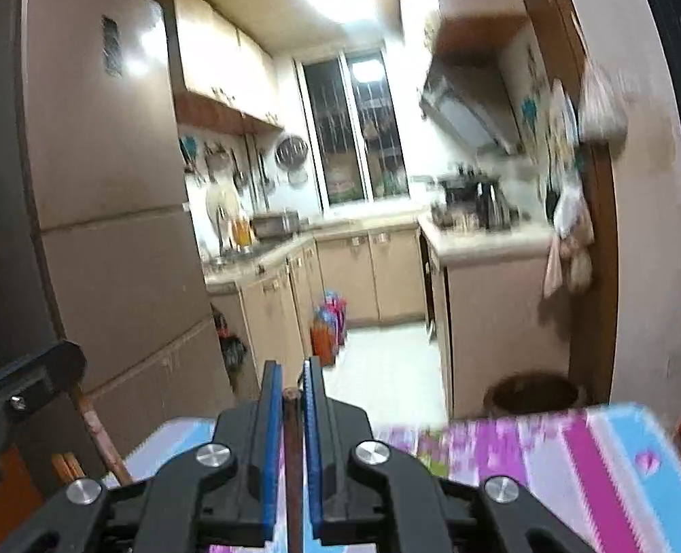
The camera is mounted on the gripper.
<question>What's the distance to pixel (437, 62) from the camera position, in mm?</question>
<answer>1904 millimetres</answer>
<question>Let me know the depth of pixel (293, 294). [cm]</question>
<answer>239.1 centimetres</answer>
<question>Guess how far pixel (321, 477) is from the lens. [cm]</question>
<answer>7.7 centimetres</answer>
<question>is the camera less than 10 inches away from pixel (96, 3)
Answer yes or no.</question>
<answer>no</answer>
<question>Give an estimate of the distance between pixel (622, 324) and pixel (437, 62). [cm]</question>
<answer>151.1 centimetres</answer>
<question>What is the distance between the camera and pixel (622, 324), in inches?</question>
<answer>46.2 inches</answer>
